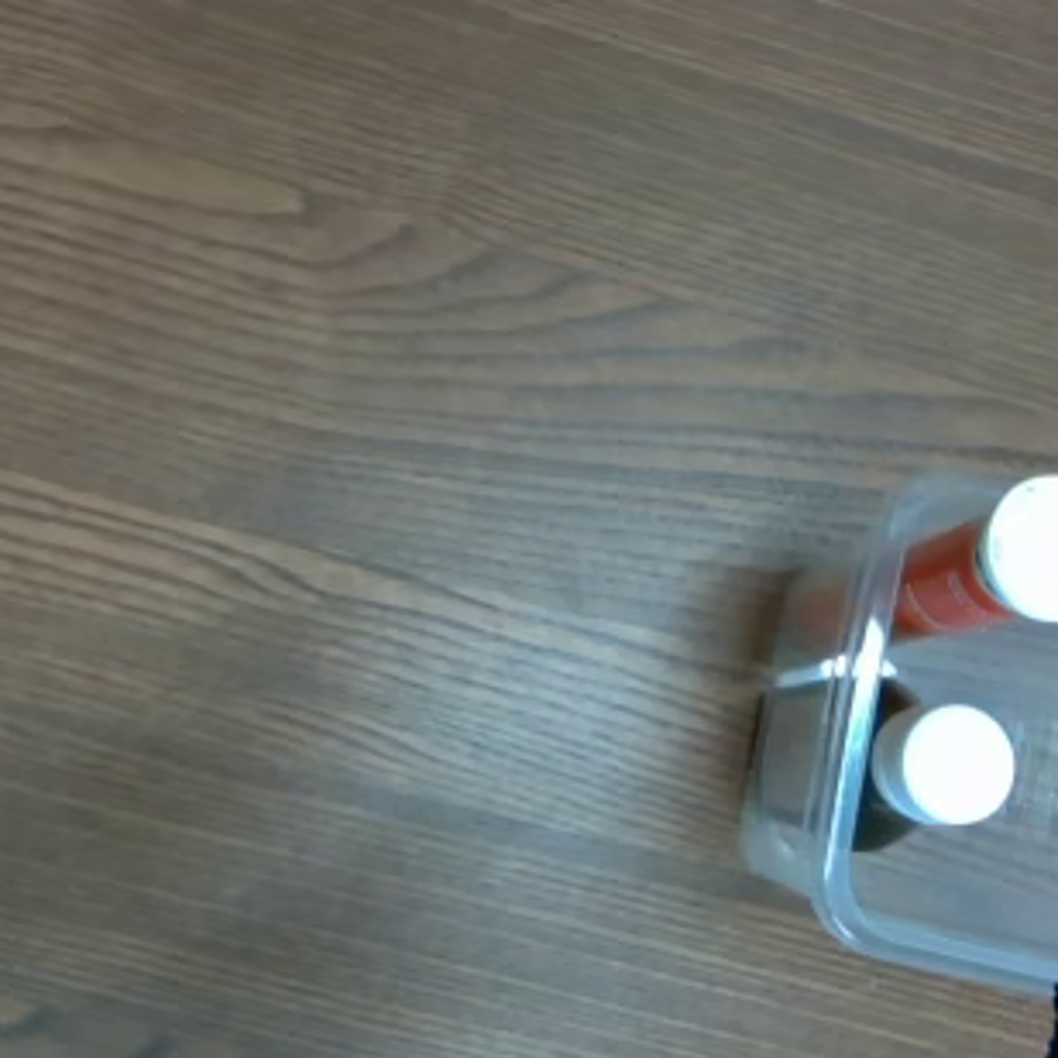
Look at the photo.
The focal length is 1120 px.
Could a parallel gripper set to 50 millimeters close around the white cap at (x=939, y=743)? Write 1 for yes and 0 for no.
1

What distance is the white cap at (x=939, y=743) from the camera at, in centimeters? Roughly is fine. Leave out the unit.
28

